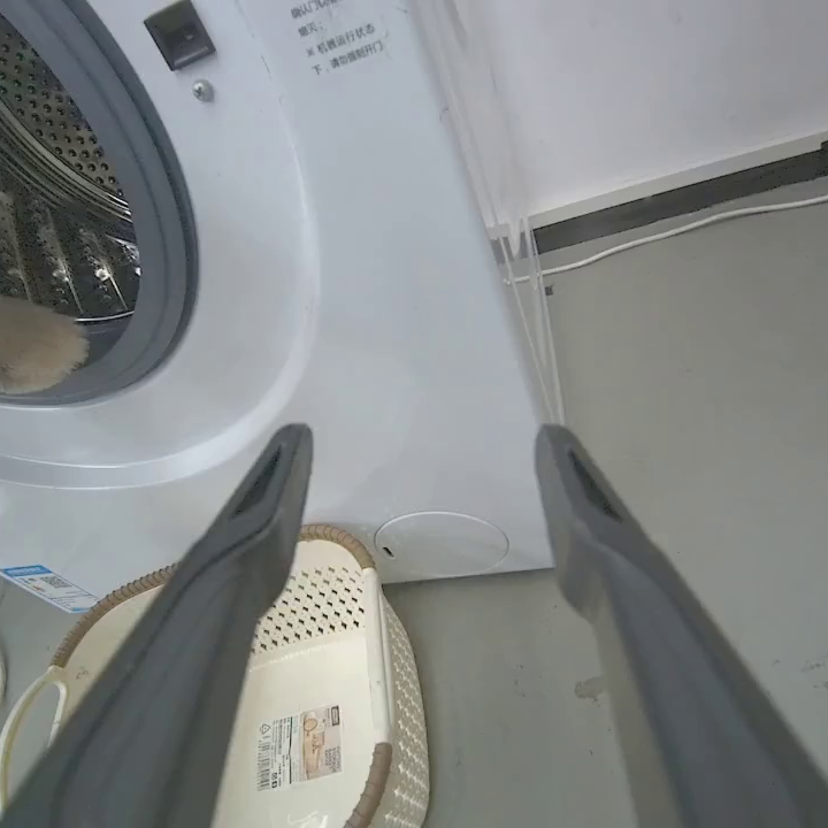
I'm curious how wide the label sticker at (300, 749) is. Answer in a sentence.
From the image, the width of the label sticker at (300, 749) is estimated at 5.4 centimetres.

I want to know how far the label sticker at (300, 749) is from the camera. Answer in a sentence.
The label sticker at (300, 749) has a depth from the camera of 49.3 centimetres.

